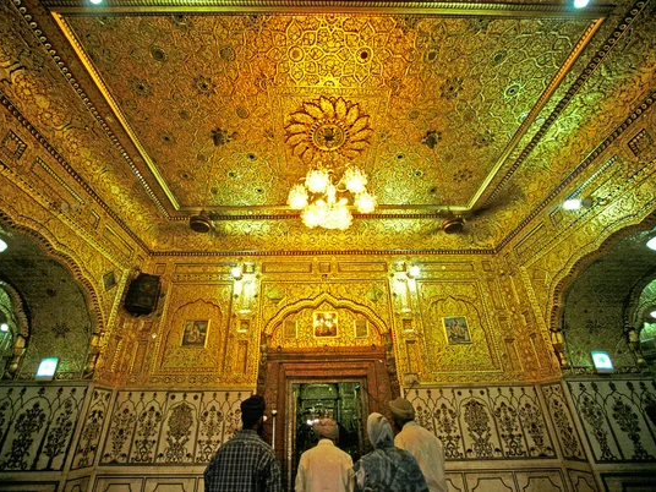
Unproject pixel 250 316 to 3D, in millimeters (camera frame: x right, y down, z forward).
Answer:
(-1456, 1310, 5466)

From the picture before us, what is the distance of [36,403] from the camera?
4.21 m

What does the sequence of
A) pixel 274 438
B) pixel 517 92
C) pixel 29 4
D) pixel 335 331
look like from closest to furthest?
pixel 29 4 → pixel 517 92 → pixel 274 438 → pixel 335 331

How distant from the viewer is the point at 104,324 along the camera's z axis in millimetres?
4636

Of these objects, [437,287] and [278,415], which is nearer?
[278,415]

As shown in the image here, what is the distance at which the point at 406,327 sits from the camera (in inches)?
214

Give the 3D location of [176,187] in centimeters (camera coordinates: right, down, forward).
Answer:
(-261, -100, 502)

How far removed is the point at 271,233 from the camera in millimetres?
6095

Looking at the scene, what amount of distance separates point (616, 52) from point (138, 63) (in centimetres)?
512

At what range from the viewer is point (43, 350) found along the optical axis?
451 cm

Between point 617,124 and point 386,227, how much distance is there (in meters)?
3.54

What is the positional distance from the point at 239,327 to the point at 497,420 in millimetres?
4562

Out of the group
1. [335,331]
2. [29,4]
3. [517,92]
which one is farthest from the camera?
[335,331]

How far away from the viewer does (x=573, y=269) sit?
4402mm

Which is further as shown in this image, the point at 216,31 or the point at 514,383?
the point at 514,383

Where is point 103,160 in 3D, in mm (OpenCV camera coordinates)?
(-3319, -1253, 4276)

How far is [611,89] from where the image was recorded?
3493 millimetres

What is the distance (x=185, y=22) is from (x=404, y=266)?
5052 millimetres

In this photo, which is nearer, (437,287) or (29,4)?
(29,4)

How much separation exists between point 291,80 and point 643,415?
21.8ft

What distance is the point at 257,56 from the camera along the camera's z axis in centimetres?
327

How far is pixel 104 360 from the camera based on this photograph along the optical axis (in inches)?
181

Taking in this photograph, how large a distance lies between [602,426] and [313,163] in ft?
18.5
